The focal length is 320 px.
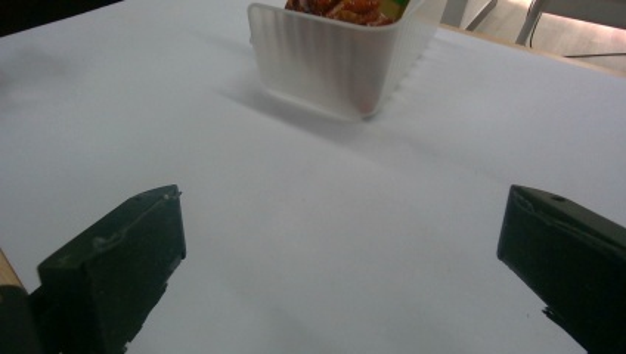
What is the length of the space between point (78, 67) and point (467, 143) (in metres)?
0.436

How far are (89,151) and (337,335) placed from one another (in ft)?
0.857

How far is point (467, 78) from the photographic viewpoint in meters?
0.348

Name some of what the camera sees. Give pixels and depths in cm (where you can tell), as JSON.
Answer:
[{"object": "packet", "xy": [347, 8]}, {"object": "translucent ribbed plastic container", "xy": [335, 62], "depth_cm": 25.9}]

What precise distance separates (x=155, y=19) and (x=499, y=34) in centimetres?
193.1

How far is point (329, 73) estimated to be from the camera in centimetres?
27.0

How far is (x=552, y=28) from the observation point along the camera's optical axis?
181.5cm

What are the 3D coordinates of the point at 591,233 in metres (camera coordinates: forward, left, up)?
(0.063, -0.055, -0.011)

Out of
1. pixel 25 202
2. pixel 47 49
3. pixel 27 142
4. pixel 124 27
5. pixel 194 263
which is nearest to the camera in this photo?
pixel 194 263

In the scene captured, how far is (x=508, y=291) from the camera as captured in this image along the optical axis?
19.6cm

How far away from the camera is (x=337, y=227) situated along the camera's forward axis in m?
0.226

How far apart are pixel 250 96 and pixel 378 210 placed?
0.606 ft

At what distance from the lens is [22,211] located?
24.0cm

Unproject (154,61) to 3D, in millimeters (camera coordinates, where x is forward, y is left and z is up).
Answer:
(386, 191, 140)

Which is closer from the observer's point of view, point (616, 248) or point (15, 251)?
point (616, 248)

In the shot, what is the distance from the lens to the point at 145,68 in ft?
1.229

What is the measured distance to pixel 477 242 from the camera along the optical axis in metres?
0.217

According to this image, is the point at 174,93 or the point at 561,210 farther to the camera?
the point at 174,93
